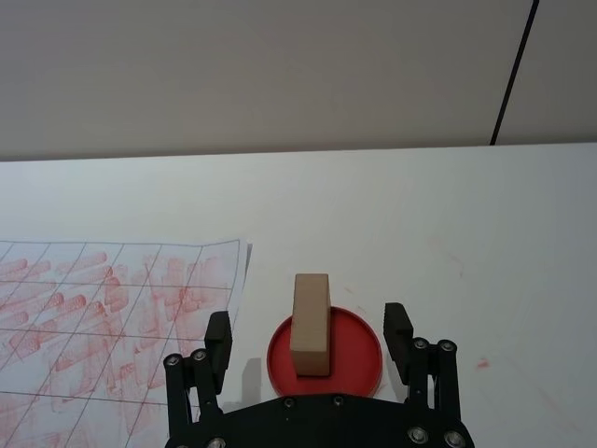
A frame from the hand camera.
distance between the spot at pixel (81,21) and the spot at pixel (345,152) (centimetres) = 23.7
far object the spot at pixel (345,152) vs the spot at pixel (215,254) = spot at pixel (345,152)
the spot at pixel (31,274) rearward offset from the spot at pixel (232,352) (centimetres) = 4.0
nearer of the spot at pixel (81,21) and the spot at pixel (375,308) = spot at pixel (375,308)
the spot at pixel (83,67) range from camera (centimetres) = 30.4
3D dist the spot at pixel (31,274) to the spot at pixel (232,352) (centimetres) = 16.5
